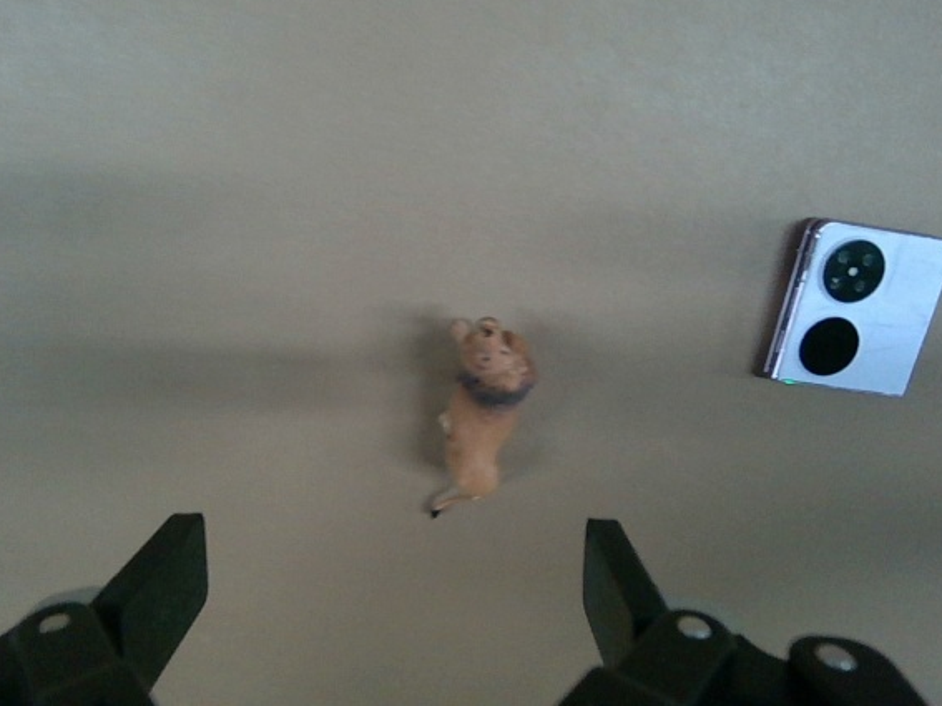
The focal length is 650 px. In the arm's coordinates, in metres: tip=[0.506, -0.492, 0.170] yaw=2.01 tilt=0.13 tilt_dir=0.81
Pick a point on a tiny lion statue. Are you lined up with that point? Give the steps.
Tiny lion statue: at (484, 416)
Where the gripper would land: (401, 365)
Offset right in the image ~ 0.036 m
Offset up in the image ~ -0.007 m
Image right, in the arm's axes = (cos(yaw), sin(yaw)) = (cos(2.01), sin(2.01)) = (-0.425, 0.905)
Image up, in the arm's axes = (-sin(yaw), cos(yaw)) = (-0.905, -0.425)
Move = offset right * image right + offset up * image up = 0.036 * (-0.425, 0.905) + (-0.007) * (-0.905, -0.425) = (-0.009, 0.036) m
Target = tip + move = (0.506, -0.492) + (-0.009, 0.036) = (0.497, -0.456) m
Length of the move = sqrt((-0.009)**2 + 0.036**2) = 0.037 m
Lined up (within 0.02 m)? 0.037 >= 0.02, so no
